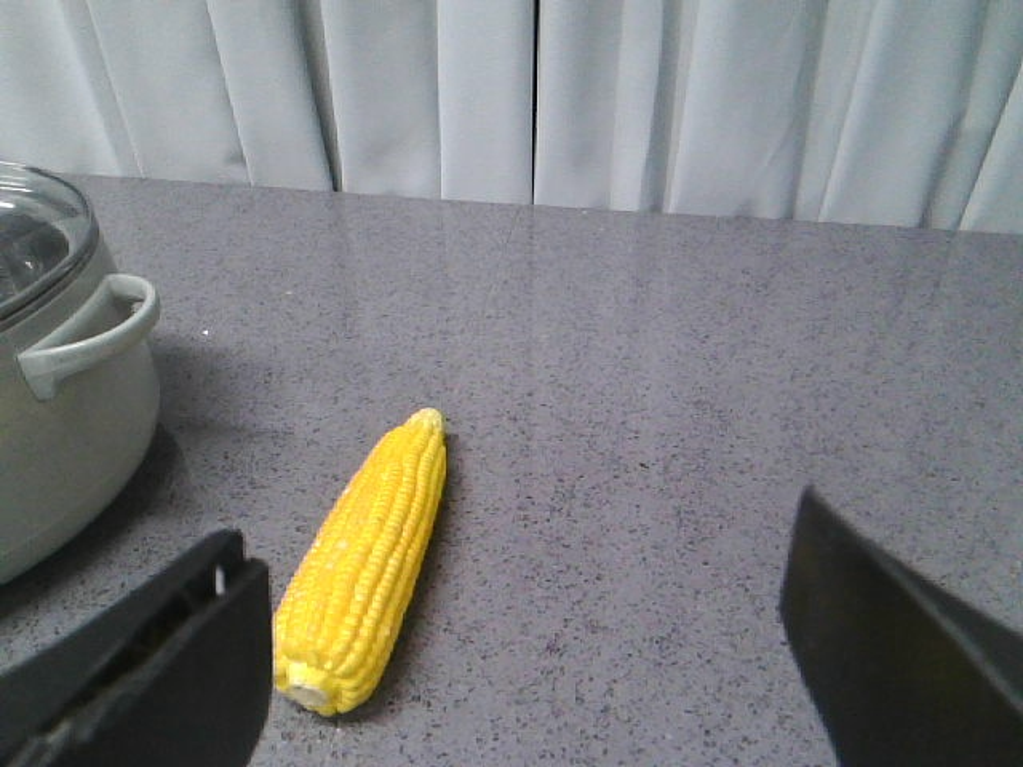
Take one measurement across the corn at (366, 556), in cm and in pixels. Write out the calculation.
True size ≈ 4.8 cm
Edge pixels: (317, 535), (415, 578)
Size in pixels = √((415 − 317)² + (578 − 535)²) = 107 px
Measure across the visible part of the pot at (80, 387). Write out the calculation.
True size ≈ 17.2 cm
Edge pixels: (79, 194), (79, 529)
Size in pixels = 529 − 194 = 335 px
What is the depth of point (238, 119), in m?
0.756
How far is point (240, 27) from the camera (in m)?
0.703
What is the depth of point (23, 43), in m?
0.754
